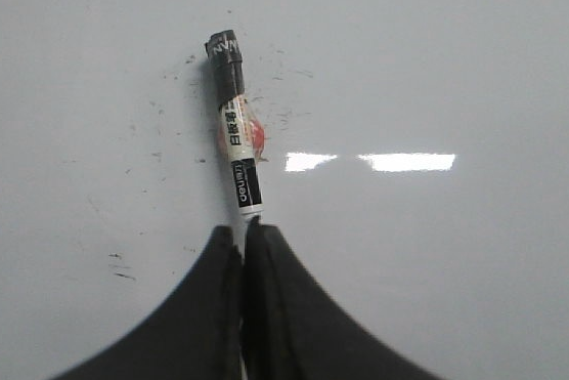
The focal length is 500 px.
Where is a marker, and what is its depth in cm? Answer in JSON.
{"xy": [223, 52], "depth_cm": 30.1}
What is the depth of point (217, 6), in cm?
33.4
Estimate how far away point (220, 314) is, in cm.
8.1
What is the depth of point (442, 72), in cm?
32.6
